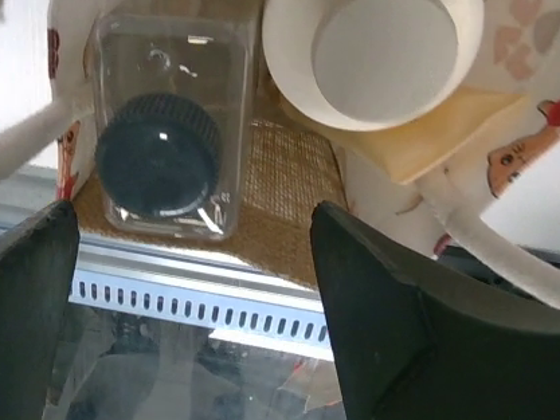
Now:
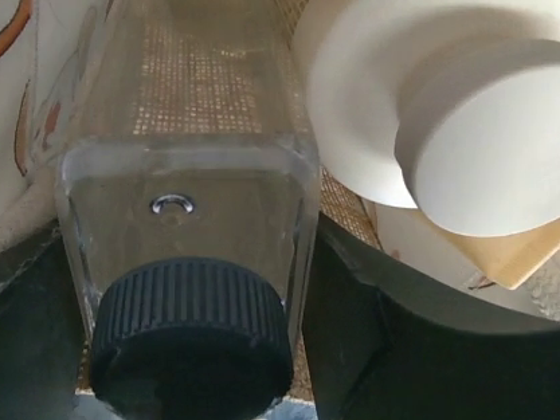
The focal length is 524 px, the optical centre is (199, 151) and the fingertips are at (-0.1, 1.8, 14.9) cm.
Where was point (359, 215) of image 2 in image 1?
[335, 181]
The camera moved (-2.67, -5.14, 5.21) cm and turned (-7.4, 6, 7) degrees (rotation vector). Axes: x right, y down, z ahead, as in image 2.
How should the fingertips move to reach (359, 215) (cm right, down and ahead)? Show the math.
In image 1: (335, 181)
Lens distortion: small
Without the rotation = (335, 181) rotated by (7.4, -6, -7) degrees = (277, 100)
Disparity in y = 100 - 215 = -115 px
Pixels from centre = 100 - 151 = -51 px
Depth = (focal length * move down - pixels from centre * move ahead) / disparity = (524 * (-5.14) - (-51) * 5.21) / (-115) = (-2693.36 - (-265.71)) / (-115) = -2427.65 / (-115) = 21.1 cm
Right of the camera = (x - centre x) * depth / focal length = (359 - 199) * 21.1 / 524 = 6.4 cm
Down from the camera = (y - centre y) * depth / focal length = (215 - 151) * 21.1 / 524 = 2.6 cm
From the fingertips = (right, down, depth) - fingertips = (6.4, 2.6, 21.1) - (-0.1, 1.8, 14.9) = (6.5, 0.8, 6.2) cm
Between the fingers? no
